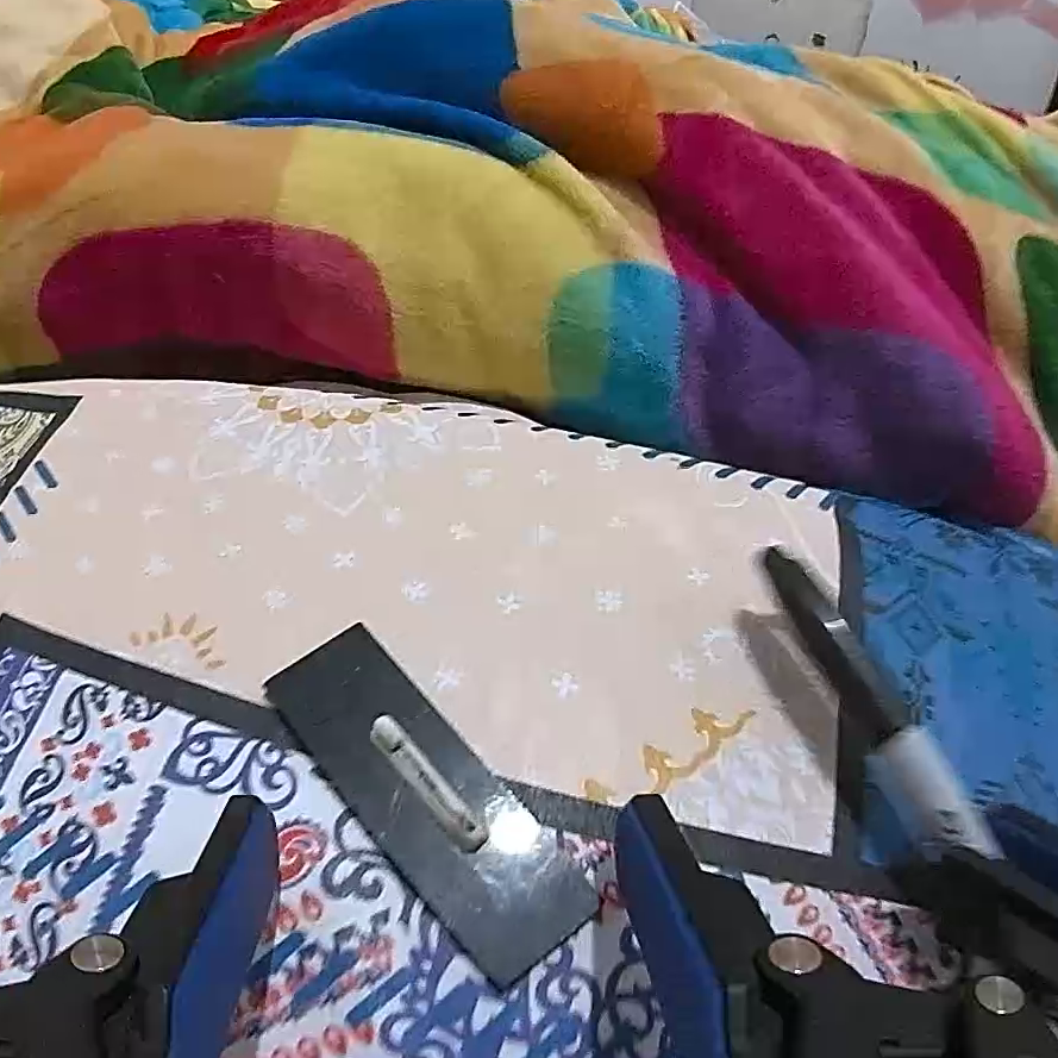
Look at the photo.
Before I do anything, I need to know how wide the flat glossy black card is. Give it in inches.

The width across the flat glossy black card works out to 0.9 inches.

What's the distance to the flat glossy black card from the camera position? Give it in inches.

The camera sees the flat glossy black card at a depth of 5.0 inches.

